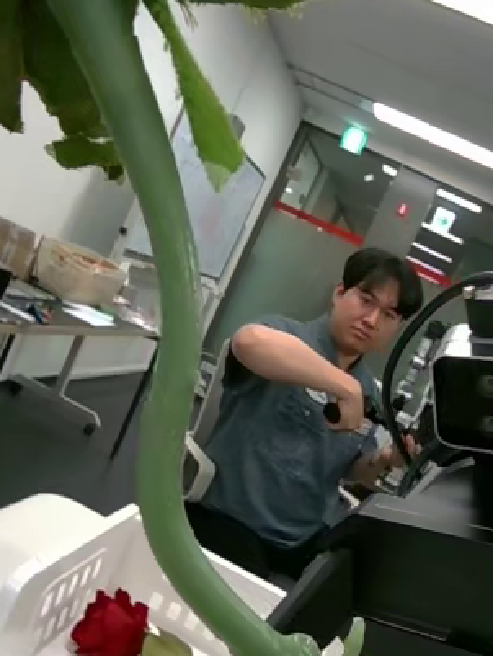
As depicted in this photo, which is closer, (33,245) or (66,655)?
(66,655)

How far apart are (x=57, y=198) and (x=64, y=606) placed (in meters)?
2.923

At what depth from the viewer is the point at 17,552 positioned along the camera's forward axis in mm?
787

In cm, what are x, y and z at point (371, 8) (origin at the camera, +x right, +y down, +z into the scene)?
(71.5, -180.2, 379.4)

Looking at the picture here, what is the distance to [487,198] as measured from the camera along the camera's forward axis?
5.734m

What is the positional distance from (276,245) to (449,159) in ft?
5.657

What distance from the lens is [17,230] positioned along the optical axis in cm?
276.0

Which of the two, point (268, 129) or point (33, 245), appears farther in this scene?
point (268, 129)

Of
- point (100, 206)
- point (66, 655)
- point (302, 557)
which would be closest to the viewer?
point (66, 655)

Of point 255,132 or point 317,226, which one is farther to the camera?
point 317,226

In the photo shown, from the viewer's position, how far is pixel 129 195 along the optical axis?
393.0 centimetres

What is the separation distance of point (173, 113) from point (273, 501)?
302.3 centimetres

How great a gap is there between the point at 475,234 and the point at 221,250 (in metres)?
2.359

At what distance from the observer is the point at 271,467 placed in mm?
1541

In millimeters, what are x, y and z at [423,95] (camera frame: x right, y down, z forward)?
(1238, -1611, 4569)

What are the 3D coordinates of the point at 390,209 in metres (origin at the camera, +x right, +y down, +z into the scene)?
(1.334, -1.079, 5.966)

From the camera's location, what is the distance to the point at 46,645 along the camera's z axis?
0.628 m

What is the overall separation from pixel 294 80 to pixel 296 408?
4609 mm

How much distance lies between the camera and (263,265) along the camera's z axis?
6210 mm

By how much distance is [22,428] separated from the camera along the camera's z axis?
10.407 ft

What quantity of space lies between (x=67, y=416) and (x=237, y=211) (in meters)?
2.238

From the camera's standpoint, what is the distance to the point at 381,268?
4.982ft

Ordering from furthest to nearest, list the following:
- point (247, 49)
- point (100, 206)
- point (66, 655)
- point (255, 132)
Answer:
point (255, 132) > point (247, 49) > point (100, 206) > point (66, 655)
